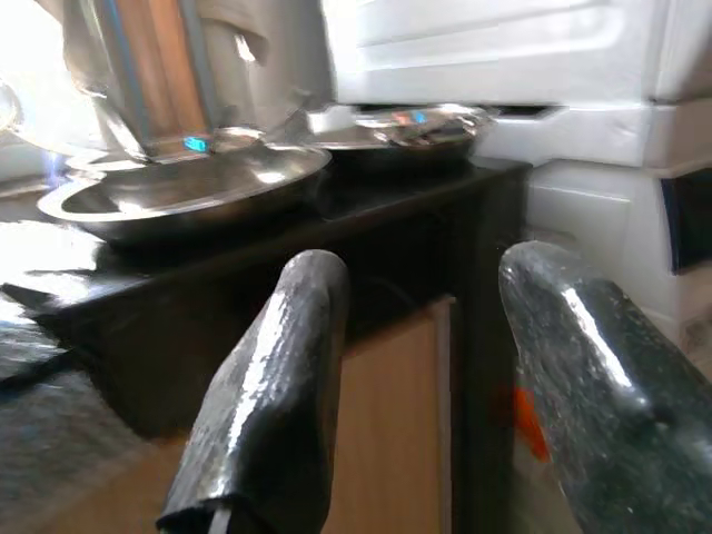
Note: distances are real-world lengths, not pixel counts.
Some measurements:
The Euclidean distance from the spot at pixel (218, 384) to the spot at pixel (266, 205) measures 218 mm.
The Euclidean distance from the spot at pixel (418, 195) to the spot at pixel (514, 187) measures 105 mm.
The Euclidean distance from the spot at pixel (635, 314) to the spot at pixel (597, 478) measures 24 mm.
